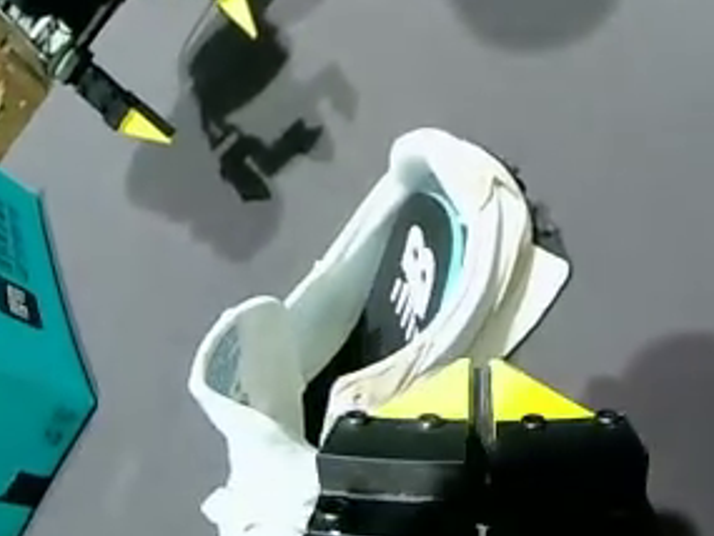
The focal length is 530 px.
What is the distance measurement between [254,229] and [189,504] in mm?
226

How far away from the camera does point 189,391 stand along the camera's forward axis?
0.40 m

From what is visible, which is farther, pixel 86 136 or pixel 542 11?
pixel 86 136

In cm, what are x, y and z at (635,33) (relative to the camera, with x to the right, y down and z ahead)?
(19.6, -16.7, 31.6)

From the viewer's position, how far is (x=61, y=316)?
1.684ft

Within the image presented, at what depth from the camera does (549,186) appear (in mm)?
313

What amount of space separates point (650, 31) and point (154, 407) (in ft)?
1.61

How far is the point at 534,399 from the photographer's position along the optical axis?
10.4 cm

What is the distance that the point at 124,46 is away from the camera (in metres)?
0.71

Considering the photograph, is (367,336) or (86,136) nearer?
(367,336)

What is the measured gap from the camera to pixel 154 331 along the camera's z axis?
445 millimetres

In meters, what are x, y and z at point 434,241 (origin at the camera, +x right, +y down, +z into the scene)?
(0.036, -0.012, 0.246)

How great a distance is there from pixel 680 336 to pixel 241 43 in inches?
19.96

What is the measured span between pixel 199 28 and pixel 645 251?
57.8cm

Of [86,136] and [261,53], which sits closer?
[261,53]

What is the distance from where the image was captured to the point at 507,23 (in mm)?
374

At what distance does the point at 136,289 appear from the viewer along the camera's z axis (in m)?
0.48

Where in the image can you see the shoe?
(382, 349)
